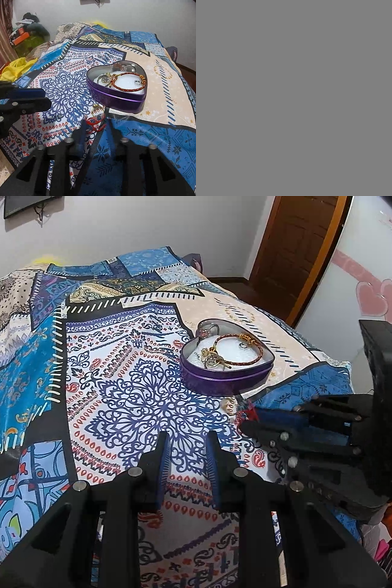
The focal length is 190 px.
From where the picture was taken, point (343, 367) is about 238 mm away.
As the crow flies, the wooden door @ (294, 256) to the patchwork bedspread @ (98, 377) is 1969 mm.
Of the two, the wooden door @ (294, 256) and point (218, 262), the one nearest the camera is the wooden door @ (294, 256).
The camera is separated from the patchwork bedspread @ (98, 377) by 167 mm.
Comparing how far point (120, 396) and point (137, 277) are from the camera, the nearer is point (120, 396).
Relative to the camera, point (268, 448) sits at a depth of 156 mm.
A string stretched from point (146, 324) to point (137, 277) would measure 426 mm.
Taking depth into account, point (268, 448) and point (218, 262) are 1953 mm apart.
